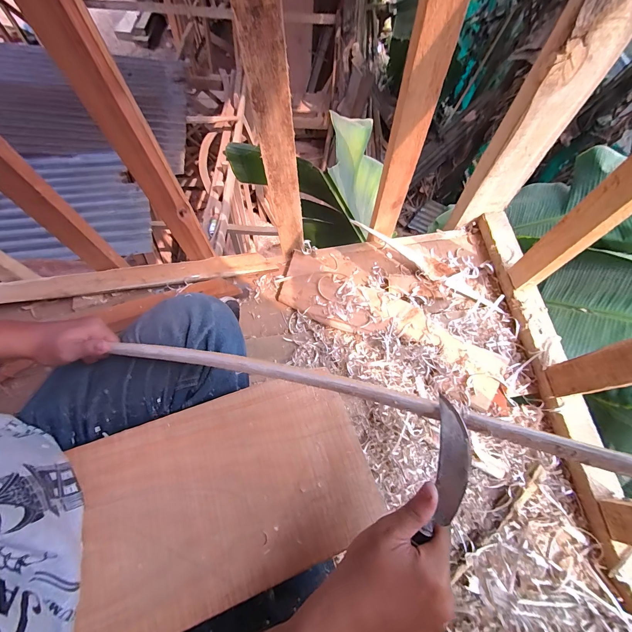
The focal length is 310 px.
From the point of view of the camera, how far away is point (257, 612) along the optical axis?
0.985ft

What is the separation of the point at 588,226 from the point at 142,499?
0.665m

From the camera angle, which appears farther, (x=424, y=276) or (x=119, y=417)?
(x=424, y=276)

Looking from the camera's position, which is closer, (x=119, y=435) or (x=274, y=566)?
(x=274, y=566)

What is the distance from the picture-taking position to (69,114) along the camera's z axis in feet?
6.722

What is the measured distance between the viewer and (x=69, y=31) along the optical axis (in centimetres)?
31.0

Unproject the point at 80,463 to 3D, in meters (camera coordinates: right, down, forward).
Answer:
(-0.263, 0.165, 0.341)

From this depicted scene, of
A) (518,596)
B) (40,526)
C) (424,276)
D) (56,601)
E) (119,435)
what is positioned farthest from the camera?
(424,276)

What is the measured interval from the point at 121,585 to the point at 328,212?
1061mm

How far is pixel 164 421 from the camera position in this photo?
366 mm

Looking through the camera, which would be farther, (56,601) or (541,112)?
(541,112)

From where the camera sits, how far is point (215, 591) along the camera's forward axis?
30.2 centimetres

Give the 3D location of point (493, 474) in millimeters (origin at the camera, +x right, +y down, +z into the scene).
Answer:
(291, 260, 501)

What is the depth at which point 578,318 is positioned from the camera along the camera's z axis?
1.123 meters

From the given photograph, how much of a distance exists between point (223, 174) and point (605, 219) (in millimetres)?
2282

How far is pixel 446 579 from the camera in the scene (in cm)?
21.9

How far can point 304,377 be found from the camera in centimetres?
28.5

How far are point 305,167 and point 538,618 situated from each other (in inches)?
36.51

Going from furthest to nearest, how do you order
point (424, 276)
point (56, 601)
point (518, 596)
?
point (424, 276) → point (518, 596) → point (56, 601)

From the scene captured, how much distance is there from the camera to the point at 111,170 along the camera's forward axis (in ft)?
6.151

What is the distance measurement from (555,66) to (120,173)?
7.102ft

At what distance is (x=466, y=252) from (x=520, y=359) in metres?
0.249

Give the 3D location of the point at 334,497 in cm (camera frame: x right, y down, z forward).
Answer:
(2.1, 20.0, 33.6)
